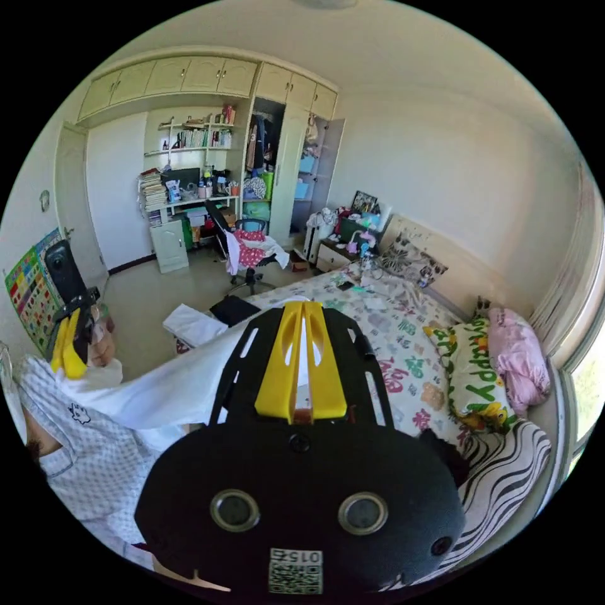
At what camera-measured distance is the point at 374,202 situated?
6.063 feet

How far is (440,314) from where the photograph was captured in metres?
1.318

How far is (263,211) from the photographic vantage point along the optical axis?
2226 millimetres

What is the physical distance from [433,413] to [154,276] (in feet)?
9.520

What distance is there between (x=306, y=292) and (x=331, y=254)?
94.6 cm

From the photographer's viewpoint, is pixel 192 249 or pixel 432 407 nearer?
pixel 432 407

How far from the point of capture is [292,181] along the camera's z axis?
6.863 feet

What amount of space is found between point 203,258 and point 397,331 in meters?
2.464

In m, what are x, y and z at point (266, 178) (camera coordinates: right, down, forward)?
(-0.474, -1.661, 1.926)

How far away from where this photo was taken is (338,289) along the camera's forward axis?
4.430ft

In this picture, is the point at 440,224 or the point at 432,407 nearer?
the point at 432,407

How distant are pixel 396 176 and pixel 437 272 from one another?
1199 millimetres

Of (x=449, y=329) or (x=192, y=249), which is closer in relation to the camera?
(x=449, y=329)

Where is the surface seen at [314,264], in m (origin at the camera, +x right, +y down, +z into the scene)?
(0.153, -0.560, 2.301)

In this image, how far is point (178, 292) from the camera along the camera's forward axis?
1616 mm

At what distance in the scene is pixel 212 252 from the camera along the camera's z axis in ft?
7.724

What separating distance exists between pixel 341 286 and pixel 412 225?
1174 mm

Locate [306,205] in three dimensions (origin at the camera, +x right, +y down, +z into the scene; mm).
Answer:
(55, -1689, 2673)

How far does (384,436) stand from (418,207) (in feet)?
7.262

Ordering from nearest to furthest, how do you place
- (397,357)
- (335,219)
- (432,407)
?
1. (432,407)
2. (397,357)
3. (335,219)

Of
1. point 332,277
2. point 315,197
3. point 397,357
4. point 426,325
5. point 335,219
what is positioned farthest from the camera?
point 315,197

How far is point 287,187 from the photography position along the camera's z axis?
211.7 centimetres

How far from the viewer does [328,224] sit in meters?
1.994
